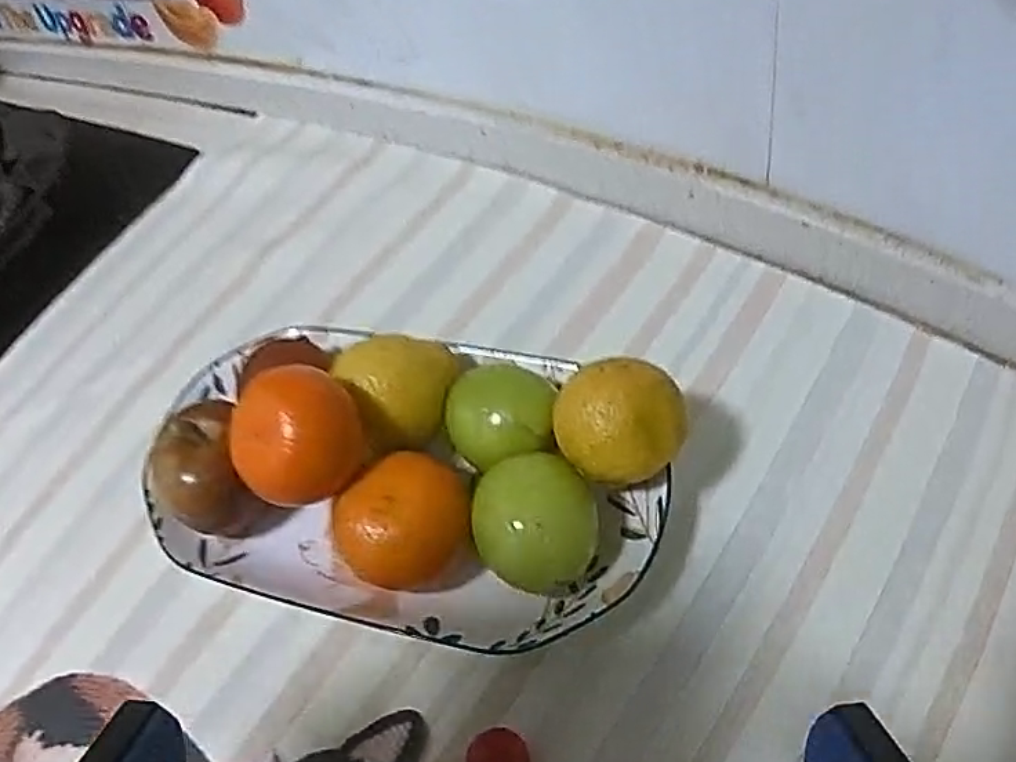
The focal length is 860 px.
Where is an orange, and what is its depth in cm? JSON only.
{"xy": [401, 521], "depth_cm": 36.7}
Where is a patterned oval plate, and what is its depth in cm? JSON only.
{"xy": [286, 559], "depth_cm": 41.8}
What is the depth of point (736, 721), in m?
0.35
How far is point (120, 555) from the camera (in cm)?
44.9
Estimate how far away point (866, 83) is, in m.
0.35
